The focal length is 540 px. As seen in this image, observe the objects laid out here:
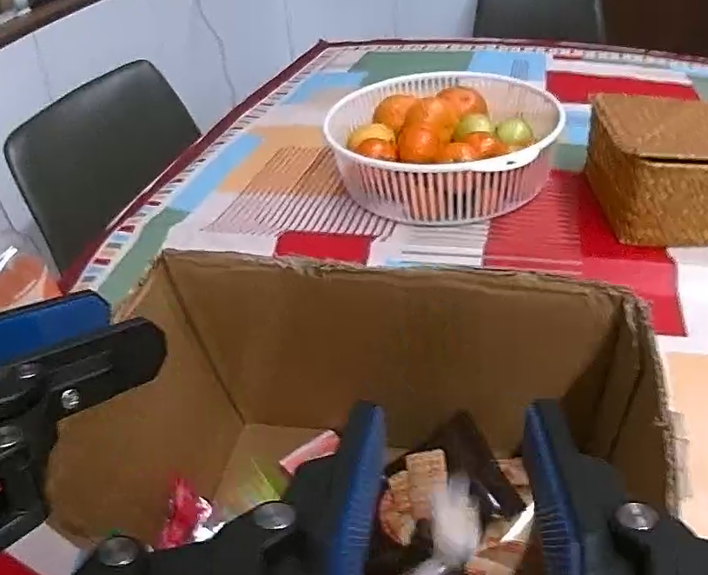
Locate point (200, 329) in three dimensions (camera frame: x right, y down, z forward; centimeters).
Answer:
(-8.8, 2.4, 29.5)

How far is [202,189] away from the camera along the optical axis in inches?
24.82

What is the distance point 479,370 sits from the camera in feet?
0.824

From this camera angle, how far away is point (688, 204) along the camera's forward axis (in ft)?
1.318

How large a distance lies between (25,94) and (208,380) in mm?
963

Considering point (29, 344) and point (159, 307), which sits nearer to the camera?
point (29, 344)

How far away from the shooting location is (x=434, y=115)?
556 millimetres

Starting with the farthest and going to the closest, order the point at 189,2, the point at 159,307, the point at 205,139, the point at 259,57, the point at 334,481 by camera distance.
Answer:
the point at 259,57 > the point at 189,2 > the point at 205,139 > the point at 159,307 > the point at 334,481

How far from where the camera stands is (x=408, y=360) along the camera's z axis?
26.1cm

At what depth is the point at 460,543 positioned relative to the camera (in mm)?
223

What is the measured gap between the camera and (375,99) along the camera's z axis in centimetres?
62.7

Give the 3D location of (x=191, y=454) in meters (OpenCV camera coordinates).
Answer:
(-0.097, 0.096, 0.293)

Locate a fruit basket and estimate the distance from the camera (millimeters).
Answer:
(446,151), 479 millimeters

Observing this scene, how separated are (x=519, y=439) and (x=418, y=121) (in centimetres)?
38.3

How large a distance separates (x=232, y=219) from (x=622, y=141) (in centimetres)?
40.1

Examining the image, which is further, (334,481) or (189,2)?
(189,2)

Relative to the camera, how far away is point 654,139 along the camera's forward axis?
1.332ft

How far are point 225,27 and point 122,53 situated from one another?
1.544 ft
